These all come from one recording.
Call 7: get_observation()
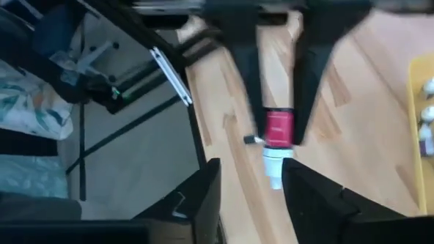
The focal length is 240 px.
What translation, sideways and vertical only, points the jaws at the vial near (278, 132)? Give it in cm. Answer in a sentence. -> Slide 1.4 cm to the right and 0.9 cm up.
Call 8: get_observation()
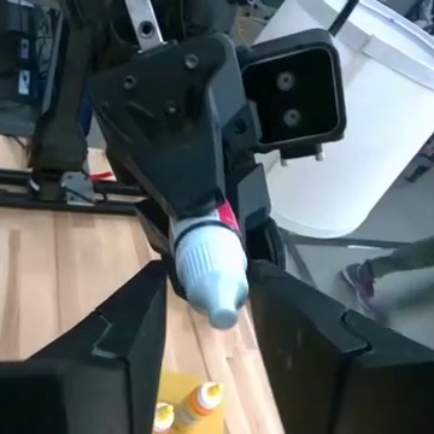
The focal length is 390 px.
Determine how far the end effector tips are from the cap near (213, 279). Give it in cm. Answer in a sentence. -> The gap is 2.3 cm.
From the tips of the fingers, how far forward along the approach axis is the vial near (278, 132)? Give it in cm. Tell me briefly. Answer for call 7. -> 2.4 cm forward.
